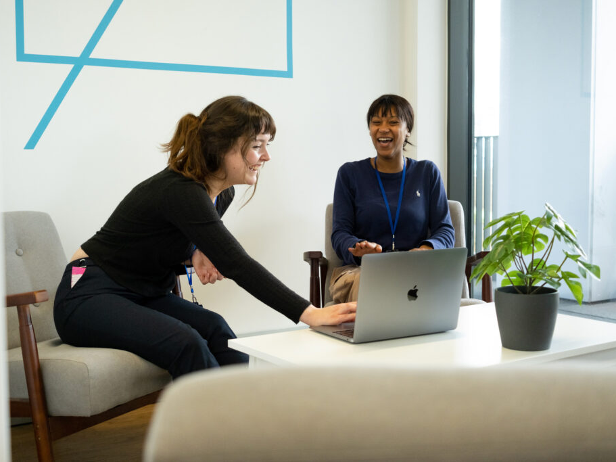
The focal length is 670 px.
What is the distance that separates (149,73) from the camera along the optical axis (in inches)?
129

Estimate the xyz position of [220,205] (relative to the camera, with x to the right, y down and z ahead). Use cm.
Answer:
(-33, -10, 254)

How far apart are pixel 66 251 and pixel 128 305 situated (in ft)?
3.64

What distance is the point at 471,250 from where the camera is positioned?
13.5 ft

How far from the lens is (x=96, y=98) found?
3143 millimetres

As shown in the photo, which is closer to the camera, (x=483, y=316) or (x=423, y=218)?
(x=483, y=316)

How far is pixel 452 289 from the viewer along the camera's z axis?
1.75m

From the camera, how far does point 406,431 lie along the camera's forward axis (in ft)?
1.42

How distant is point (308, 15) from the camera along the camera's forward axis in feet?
12.3

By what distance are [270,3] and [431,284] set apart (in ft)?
7.92

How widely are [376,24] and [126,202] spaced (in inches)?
93.2

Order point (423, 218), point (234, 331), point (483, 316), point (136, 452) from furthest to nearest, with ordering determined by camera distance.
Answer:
point (234, 331), point (423, 218), point (136, 452), point (483, 316)

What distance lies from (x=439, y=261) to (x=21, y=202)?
2077 millimetres

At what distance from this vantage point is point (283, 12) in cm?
366

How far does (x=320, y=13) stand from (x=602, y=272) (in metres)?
2.05

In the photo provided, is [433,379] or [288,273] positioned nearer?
[433,379]

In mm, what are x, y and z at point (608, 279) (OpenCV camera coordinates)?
(1432, 229, 3188)

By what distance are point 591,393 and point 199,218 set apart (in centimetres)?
168

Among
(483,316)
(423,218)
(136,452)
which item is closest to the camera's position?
(483,316)

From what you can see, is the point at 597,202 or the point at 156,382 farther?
the point at 597,202

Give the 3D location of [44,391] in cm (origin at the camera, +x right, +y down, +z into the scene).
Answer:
(-81, 49, 204)

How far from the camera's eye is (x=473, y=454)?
0.44 meters

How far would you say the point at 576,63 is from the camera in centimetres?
330
